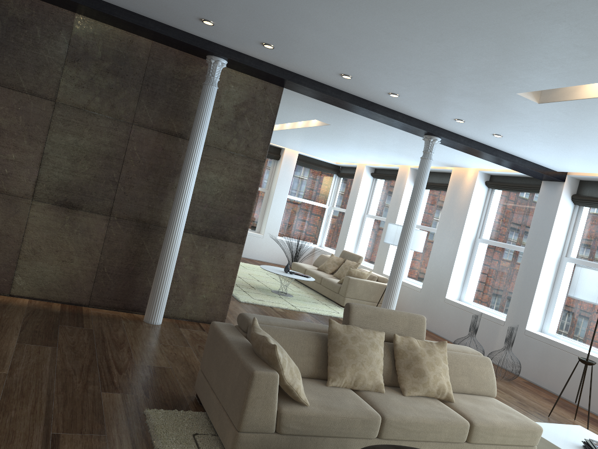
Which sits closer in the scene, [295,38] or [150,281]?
[295,38]

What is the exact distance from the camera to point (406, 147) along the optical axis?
28.1 feet

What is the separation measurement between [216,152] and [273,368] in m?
3.28

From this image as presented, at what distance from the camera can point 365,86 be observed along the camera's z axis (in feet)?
18.0

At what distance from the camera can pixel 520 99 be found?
462 cm

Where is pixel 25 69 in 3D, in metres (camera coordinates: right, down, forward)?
(-2.65, -1.50, 5.01)

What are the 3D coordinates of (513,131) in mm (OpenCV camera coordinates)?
(2397, -1040, 5785)

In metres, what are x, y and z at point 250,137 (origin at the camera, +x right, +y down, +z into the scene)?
(-0.56, -1.01, 5.99)

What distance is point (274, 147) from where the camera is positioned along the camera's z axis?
13.6 m

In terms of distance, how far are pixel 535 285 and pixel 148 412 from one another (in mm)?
6123

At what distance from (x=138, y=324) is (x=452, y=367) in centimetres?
313

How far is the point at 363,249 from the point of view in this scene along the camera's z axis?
1256 centimetres

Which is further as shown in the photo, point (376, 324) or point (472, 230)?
point (472, 230)

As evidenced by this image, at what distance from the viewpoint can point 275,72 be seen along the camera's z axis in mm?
5571

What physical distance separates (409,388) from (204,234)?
2.98 m

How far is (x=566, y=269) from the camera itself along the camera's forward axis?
7.57 m

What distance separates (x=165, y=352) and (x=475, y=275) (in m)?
6.19

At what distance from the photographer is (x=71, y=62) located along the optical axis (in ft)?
16.9

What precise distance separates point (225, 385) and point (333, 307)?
5962 millimetres

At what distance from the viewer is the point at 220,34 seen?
4.94m

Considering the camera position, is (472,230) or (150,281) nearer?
(150,281)

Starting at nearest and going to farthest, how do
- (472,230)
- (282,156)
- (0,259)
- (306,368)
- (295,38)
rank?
(306,368)
(295,38)
(0,259)
(472,230)
(282,156)

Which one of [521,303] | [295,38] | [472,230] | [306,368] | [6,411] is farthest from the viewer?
[472,230]
